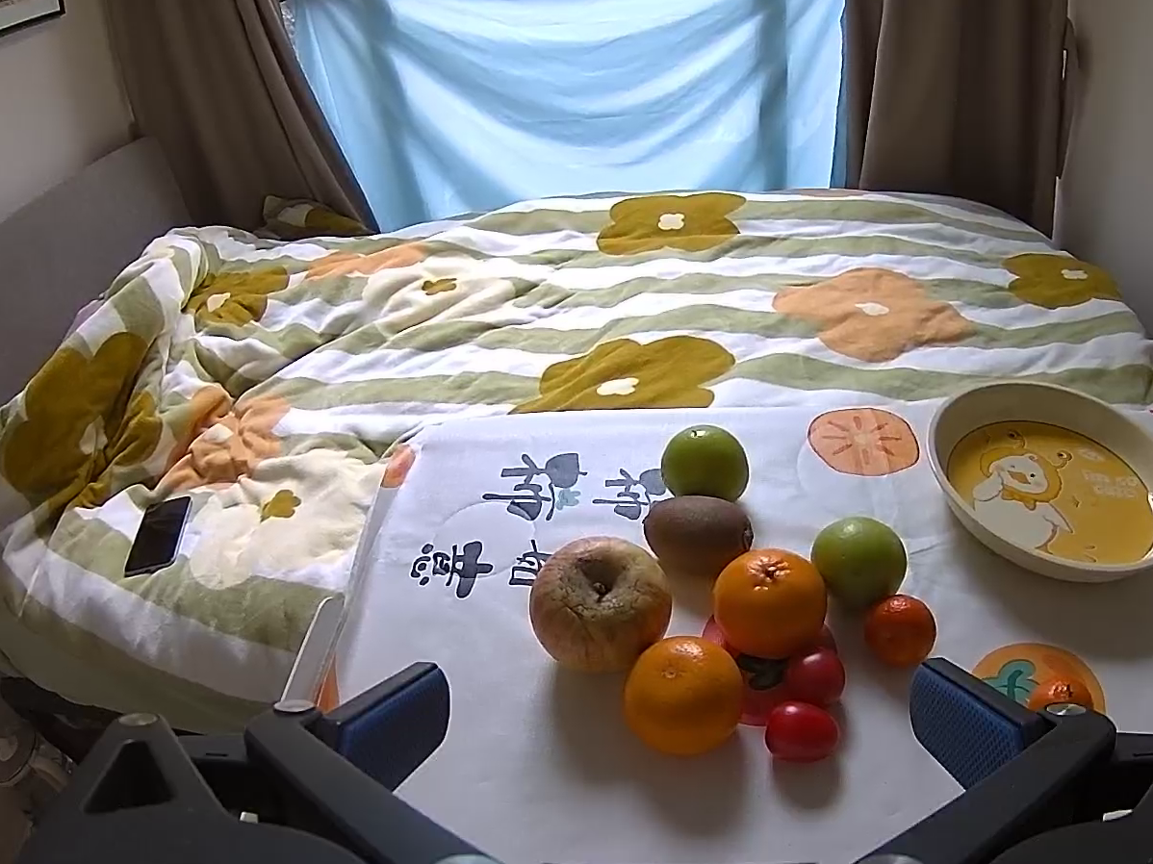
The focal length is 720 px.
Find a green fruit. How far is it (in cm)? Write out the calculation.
Position in the image: (859, 556)
Opposite edges: (837, 520), (884, 596)
Apparent size = sqrt((884 - 837)^2 + (596 - 520)^2) = 89 px
Physical size ≈ 5.0 cm
Depth = focal length * physical size / apparent size = 720 * 5.0 / 89 = 40.4 cm
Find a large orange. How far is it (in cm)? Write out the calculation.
Position in the image: (768, 595)
Opposite edges: (713, 603), (827, 603)
Apparent size = 827 - 713 = 114 px
Physical size ≈ 5.9 cm
Depth = focal length * physical size / apparent size = 720 * 5.9 / 114 = 37.3 cm
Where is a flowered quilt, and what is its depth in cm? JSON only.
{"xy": [244, 373], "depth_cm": 100.6}
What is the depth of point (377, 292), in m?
1.133
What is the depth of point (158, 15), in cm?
105.4
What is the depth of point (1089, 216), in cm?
130.9
